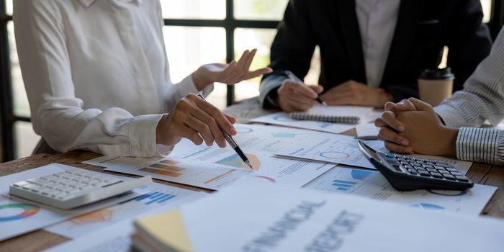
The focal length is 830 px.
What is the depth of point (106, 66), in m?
1.558
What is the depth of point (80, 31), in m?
1.501
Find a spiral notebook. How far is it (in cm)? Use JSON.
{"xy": [334, 114], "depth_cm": 163.2}
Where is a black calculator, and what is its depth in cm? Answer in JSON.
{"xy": [415, 171], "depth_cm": 113.6}
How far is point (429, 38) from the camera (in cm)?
181.9
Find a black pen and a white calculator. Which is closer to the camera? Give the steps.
Black pen: at (233, 144), depth ≈ 125.2 cm
White calculator: at (74, 188), depth ≈ 107.8 cm
Compare the depths: 107.8 < 125.2
Closer to the camera: white calculator
